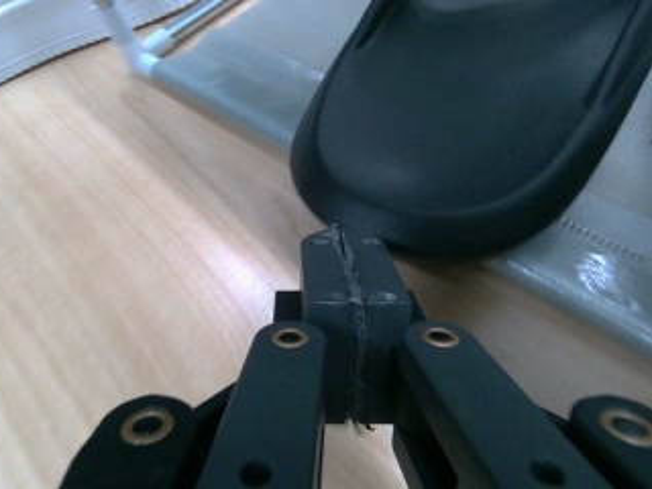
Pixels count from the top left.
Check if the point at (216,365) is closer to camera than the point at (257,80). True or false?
true

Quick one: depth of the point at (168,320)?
0.150 metres

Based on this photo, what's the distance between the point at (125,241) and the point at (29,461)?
0.080 metres

